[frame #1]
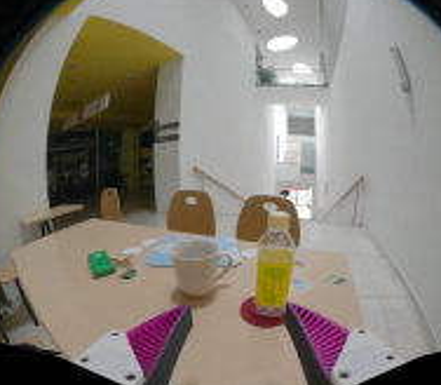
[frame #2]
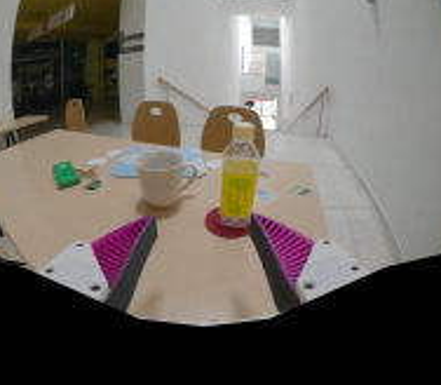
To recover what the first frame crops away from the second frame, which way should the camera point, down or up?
down
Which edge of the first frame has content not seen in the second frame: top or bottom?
top
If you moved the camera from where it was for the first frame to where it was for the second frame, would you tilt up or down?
down
